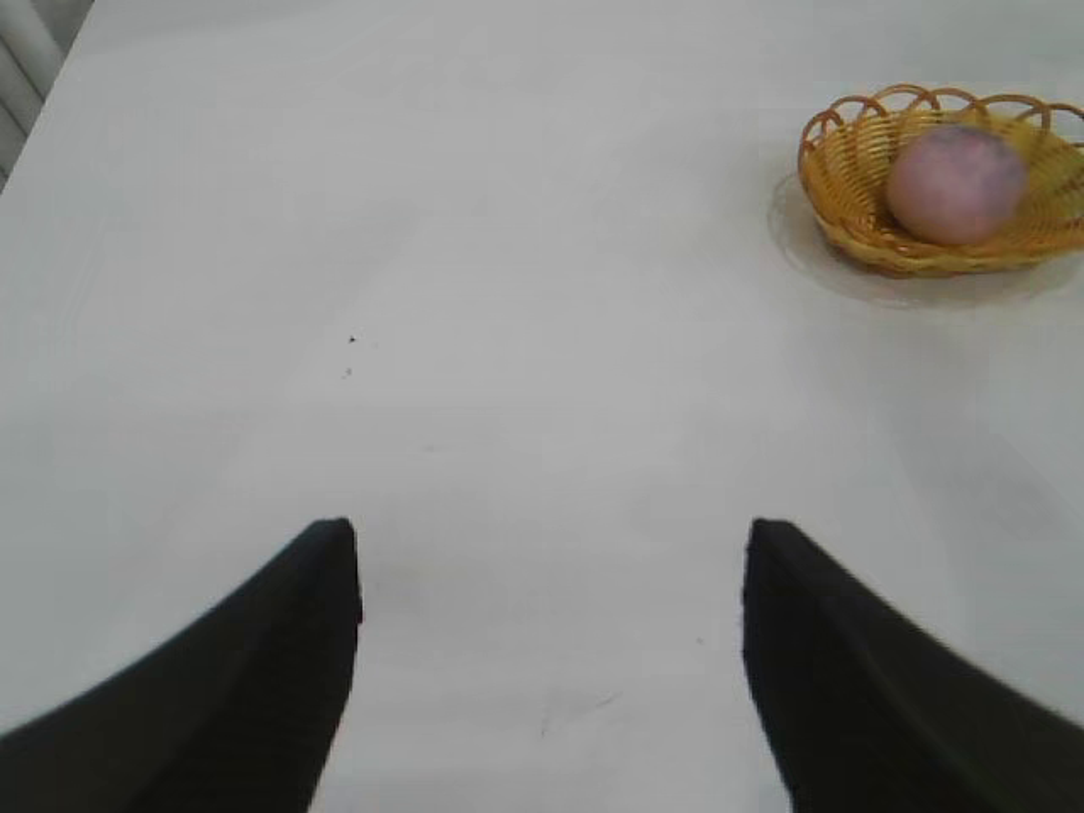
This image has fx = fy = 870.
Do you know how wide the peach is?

5.5 centimetres or so.

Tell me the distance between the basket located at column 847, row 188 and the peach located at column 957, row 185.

It's about 5.5 centimetres.

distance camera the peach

It's 38.4 centimetres away.

